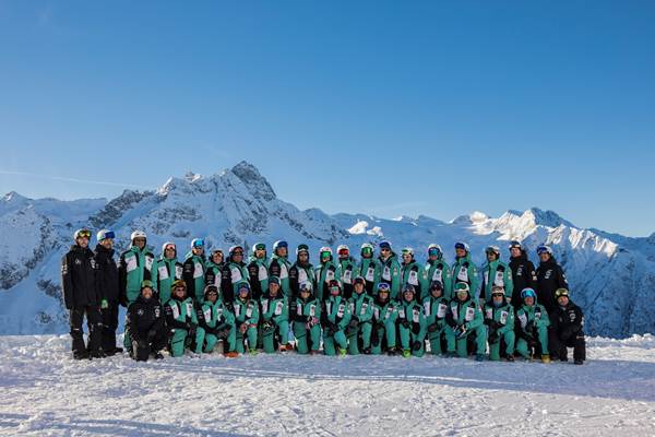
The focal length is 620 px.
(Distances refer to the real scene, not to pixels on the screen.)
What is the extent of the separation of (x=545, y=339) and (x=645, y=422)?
5.43 meters

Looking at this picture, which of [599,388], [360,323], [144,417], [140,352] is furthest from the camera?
[360,323]

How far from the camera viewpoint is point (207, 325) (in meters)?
12.8

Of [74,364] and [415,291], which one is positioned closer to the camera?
[74,364]

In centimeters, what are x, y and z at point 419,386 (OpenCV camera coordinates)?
(140, 254, 939)

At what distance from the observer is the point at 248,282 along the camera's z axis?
14.4 meters

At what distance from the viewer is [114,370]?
410 inches

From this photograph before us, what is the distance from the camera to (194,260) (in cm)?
1418

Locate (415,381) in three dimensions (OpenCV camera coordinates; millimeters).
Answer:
(1389, 2580, 9781)

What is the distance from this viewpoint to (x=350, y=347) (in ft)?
44.0

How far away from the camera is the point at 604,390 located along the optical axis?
9.30 metres

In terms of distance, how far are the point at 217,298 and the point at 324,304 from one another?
244cm

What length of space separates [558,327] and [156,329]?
814 centimetres

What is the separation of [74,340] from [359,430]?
6.96 metres

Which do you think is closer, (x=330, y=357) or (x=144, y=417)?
(x=144, y=417)

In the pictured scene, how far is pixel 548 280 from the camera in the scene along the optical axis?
14.3m

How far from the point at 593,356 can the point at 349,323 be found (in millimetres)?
5229

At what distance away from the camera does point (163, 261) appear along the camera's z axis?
1353cm

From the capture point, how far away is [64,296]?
1179 centimetres

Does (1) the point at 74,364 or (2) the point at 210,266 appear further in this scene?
(2) the point at 210,266

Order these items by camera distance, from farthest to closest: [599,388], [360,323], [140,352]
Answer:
[360,323], [140,352], [599,388]

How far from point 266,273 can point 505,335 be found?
5582mm

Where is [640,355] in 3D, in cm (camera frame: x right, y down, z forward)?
(664, 291, 1314)
